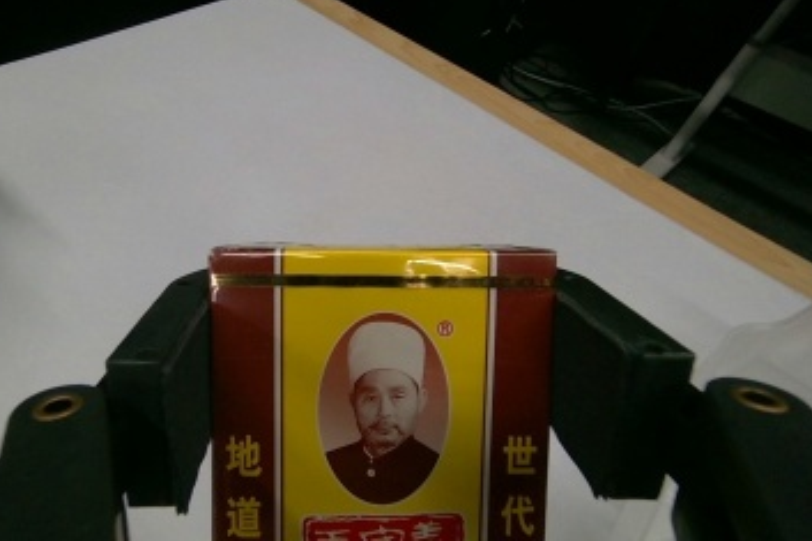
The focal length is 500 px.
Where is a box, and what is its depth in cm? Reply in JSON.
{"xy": [382, 341], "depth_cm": 7.3}
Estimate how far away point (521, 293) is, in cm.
7.3
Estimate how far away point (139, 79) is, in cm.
41.1
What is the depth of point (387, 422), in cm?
7.3
